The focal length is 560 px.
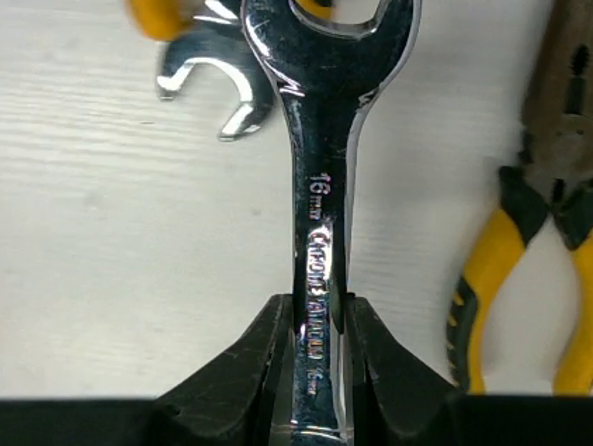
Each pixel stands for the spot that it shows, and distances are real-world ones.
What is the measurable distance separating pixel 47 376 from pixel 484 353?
17.5cm

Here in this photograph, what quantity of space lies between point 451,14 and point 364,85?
0.051 meters

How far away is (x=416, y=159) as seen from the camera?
16.4 cm

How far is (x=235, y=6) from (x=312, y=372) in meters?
0.095

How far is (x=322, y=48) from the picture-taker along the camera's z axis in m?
0.103

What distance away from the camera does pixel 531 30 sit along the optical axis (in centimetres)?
14.1

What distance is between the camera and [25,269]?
7.80 inches

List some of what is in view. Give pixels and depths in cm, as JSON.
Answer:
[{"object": "silver wrench", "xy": [326, 148], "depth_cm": 11.5}]

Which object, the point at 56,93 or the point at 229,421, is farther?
the point at 56,93

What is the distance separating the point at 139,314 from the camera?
20.6 cm

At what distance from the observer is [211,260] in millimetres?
190

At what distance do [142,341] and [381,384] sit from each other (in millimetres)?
150

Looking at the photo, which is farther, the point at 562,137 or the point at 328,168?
the point at 562,137

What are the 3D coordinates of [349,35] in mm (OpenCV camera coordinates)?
(10, -34, 102)

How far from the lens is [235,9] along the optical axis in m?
0.142

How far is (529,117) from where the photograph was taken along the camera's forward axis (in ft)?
0.481

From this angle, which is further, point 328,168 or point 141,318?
point 141,318

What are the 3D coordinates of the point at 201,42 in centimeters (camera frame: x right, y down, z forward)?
(-2.5, -4.7, 14.6)
